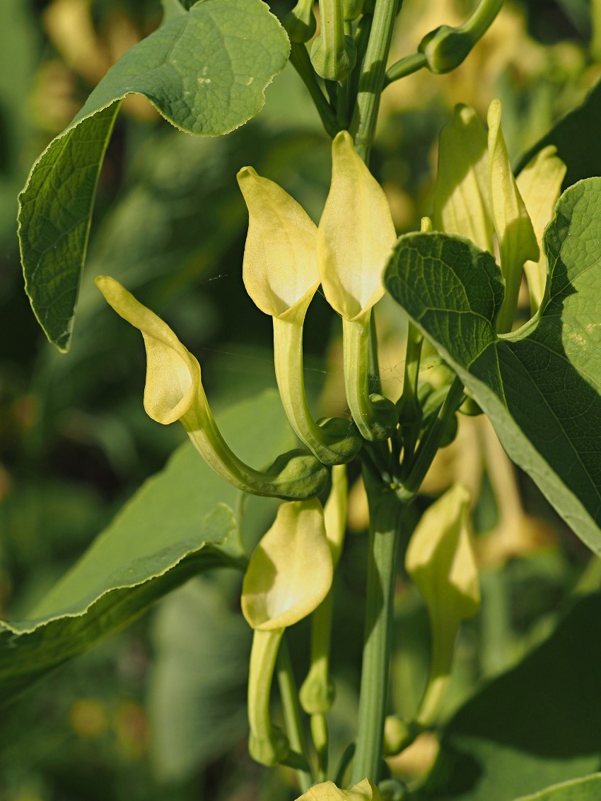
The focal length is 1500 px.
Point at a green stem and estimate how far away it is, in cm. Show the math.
Location: (377, 628)
Endpoints: (368, 778), (384, 492)
Span in pixels = sqrt((384 - 368)^2 + (778 - 492)^2) = 286 px
Physical span ≈ 5.1 cm
Distance = focal length * physical span / span in pixels = 1500 * 5.1 / 286 = 26.7 cm
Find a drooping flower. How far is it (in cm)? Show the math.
Location: (281, 606)
Endpoints: (254, 757), (300, 502)
Span in pixels = sqrt((300 - 254)^2 + (757 - 502)^2) = 259 px
Physical span ≈ 4.4 cm
Distance = focal length * physical span / span in pixels = 1500 * 4.4 / 259 = 25.5 cm
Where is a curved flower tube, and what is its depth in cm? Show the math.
Location: (356, 275)
Endpoints: (343, 131), (368, 438)
Span in pixels = sqrt((368 - 343)^2 + (438 - 131)^2) = 308 px
Physical span ≈ 4.7 cm
Distance = focal length * physical span / span in pixels = 1500 * 4.7 / 308 = 22.9 cm
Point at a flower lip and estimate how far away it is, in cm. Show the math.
Location: (160, 355)
Endpoints: (107, 276), (186, 411)
Span in pixels = sqrt((186 - 107)^2 + (411 - 276)^2) = 156 px
Physical span ≈ 2.4 cm
Distance = focal length * physical span / span in pixels = 1500 * 2.4 / 156 = 23.1 cm
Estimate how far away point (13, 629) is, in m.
0.252
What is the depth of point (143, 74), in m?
0.228
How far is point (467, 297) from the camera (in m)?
0.224
